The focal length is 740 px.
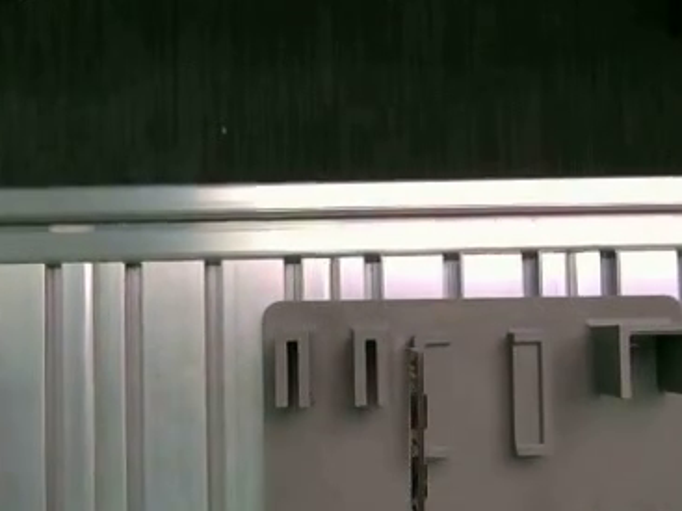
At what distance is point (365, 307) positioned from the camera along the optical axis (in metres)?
0.357

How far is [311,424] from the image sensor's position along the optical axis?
0.352 m

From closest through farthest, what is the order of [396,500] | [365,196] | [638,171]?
1. [396,500]
2. [365,196]
3. [638,171]

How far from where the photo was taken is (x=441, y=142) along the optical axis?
1185mm

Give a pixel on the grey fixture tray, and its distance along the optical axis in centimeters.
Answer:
(341, 498), 34.8 centimeters

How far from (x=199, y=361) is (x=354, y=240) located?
0.316ft

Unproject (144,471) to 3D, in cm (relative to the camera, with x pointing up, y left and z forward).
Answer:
(-10.6, 9.6, 35.8)

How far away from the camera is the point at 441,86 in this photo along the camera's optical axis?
1195 millimetres

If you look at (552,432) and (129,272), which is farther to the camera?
(129,272)

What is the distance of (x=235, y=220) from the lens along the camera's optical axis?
0.376 meters

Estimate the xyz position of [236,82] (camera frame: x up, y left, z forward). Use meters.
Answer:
(0.273, 0.164, 1.200)

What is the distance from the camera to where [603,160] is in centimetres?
118.1

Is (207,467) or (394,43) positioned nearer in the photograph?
(207,467)

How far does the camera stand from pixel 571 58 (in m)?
1.200

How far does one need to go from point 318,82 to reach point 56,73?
41.9cm

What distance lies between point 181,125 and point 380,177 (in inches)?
12.84

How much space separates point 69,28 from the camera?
3.995 ft

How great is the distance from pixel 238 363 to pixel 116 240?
86 mm
